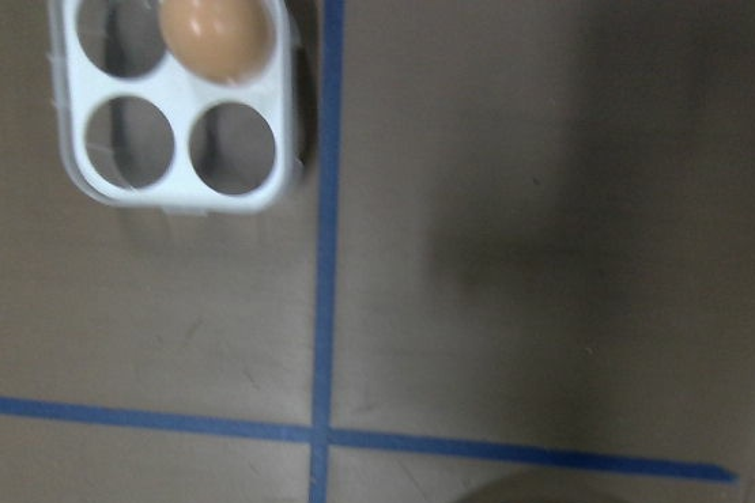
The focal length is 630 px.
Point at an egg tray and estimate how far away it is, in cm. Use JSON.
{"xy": [161, 136], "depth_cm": 30.3}
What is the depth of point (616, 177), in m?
0.31
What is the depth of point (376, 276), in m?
0.32
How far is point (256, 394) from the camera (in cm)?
33.8
